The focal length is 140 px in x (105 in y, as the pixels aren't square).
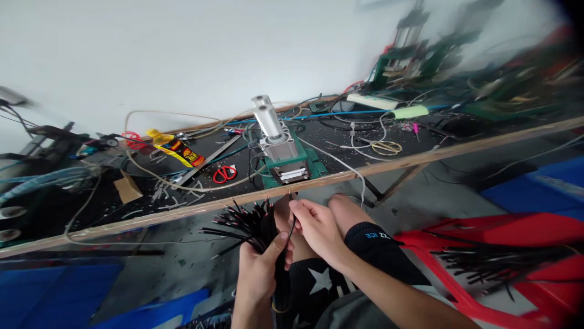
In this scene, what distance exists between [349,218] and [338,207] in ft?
0.185

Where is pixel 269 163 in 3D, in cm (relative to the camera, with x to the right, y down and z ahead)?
(-4.0, 0.1, 27.8)

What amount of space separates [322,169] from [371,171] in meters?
0.133

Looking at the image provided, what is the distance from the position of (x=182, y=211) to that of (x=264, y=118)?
1.273 ft

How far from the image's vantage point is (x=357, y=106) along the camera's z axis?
0.688 meters

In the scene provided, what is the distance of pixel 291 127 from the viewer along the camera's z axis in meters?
0.349

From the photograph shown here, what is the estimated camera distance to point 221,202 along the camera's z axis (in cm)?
38.4

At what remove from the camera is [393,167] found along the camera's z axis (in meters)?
0.389

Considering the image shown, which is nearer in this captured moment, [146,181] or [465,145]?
[465,145]

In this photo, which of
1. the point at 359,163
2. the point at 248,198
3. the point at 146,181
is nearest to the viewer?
the point at 248,198

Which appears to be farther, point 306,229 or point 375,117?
point 375,117

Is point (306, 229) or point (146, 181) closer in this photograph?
point (306, 229)

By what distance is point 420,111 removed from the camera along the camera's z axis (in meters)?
0.528

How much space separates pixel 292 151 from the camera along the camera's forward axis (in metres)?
0.255

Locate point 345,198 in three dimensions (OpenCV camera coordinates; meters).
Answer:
(0.212, 0.176, 0.536)

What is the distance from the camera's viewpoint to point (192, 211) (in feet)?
1.215

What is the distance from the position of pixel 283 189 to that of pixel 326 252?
20.0 cm

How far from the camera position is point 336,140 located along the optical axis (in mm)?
512

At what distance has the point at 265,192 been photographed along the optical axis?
1.237ft

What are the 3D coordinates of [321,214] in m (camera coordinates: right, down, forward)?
(0.051, 0.108, 0.229)

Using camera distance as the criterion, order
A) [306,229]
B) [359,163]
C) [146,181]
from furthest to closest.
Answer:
[146,181]
[359,163]
[306,229]

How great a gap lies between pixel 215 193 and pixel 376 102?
30.37 inches

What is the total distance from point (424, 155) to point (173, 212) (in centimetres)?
69.5
